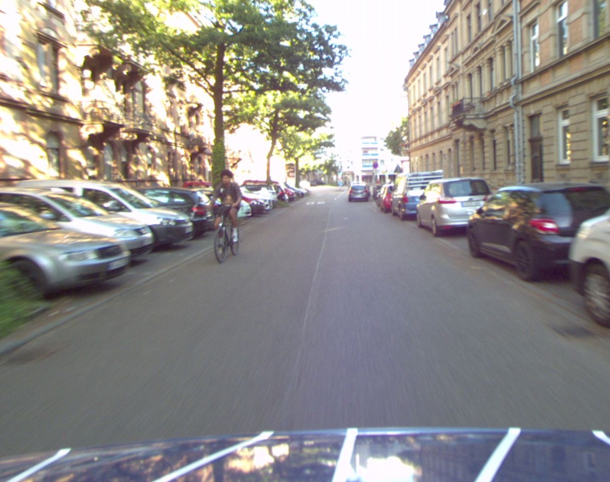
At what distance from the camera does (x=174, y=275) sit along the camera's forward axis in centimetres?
1010

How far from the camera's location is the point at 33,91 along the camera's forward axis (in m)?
19.3

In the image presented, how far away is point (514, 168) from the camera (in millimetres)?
20728

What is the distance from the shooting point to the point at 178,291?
333 inches

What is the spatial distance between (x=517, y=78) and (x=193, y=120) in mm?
28348

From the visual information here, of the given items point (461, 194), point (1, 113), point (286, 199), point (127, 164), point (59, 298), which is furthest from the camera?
point (286, 199)

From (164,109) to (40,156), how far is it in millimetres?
14501

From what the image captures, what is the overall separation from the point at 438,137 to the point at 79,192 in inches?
1178

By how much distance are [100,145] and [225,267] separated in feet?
57.4

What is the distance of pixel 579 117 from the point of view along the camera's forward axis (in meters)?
14.6

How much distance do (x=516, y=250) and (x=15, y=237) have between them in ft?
24.8

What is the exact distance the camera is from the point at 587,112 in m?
14.1

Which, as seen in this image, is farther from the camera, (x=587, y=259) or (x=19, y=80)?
(x=19, y=80)

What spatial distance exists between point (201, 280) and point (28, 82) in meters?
14.7

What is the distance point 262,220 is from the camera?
23746 millimetres

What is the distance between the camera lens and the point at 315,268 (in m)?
9.68

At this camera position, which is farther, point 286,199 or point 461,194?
point 286,199

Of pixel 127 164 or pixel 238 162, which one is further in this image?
pixel 238 162

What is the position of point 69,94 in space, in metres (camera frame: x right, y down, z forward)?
(-10.38, -6.69, 22.09)

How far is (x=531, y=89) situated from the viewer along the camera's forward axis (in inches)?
718

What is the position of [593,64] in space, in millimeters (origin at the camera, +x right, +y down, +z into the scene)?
(9045, -5514, 13614)

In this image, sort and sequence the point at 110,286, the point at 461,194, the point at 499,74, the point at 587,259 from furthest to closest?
the point at 499,74 > the point at 461,194 > the point at 110,286 > the point at 587,259

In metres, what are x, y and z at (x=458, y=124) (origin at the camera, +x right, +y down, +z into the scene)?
(8.82, -6.68, 25.98)
